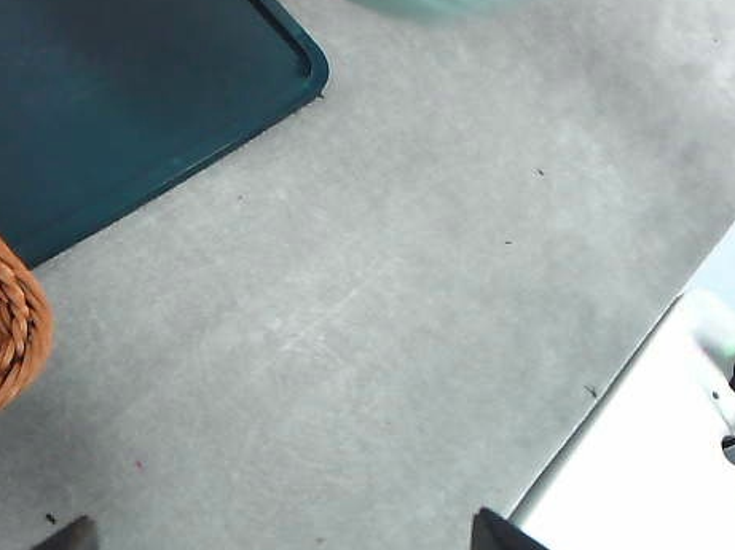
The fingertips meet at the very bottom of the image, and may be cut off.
Operator: From the hand camera, give the dark tray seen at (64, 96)'s vertical offset from the gripper centerline. I need it in m. Answer in a sentence.
Robot: Nudge it 0.067 m up.
Operator: Lateral offset, tool tip to the dark tray? I need it in m. Tell me briefly.
Robot: 0.118 m to the left, approximately.
